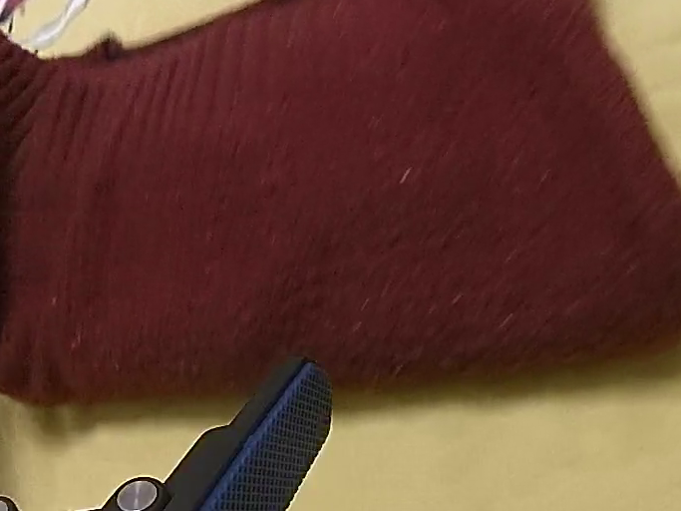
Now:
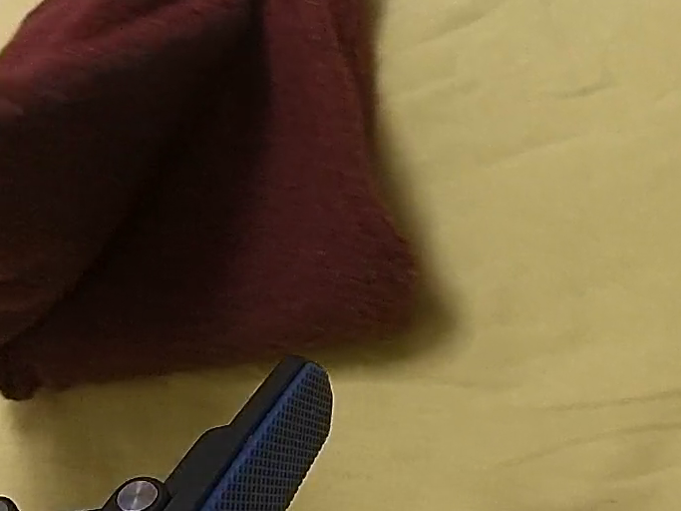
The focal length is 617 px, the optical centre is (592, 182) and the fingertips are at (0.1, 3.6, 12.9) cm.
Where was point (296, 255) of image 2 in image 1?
[570, 252]
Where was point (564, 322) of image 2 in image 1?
out of view
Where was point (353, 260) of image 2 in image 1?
[660, 259]
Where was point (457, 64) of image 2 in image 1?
out of view
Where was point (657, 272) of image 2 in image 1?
out of view
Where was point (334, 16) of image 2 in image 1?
[580, 1]
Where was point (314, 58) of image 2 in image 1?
[579, 41]
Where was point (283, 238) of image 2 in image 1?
[550, 233]
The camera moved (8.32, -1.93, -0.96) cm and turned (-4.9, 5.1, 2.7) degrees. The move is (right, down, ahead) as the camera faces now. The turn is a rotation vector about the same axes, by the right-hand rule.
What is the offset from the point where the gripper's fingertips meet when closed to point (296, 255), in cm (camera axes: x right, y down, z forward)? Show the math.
Same point in image 1: (570, 252)
Lens distortion: too large to triangulate
Depth by eye ~ 20.6 cm
Right of the camera ~ -10.8 cm
Down from the camera ~ 2.6 cm
From the fingertips = (right, down, depth) - fingertips = (-10.8, 2.6, 20.6) - (0.1, 3.6, 12.9) = (-10.9, -1.0, 7.7) cm
Between the fingers? no
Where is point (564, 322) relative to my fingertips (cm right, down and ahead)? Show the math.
Same point in image 1: out of view, so can't triangulate
Depth by eye ~ 21.5 cm
Right of the camera = (x - centre x) * depth / focal length = (564 - 592) * 21.5 / 617 = -1.0 cm
Down from the camera = (y - centre y) * depth / focal length = (322 - 182) * 21.5 / 617 = 4.9 cm
From the fingertips = (right, down, depth) - fingertips = (-1.0, 4.9, 21.5) - (0.1, 3.6, 12.9) = (-1.1, 1.3, 8.6) cm
Between the fingers? no
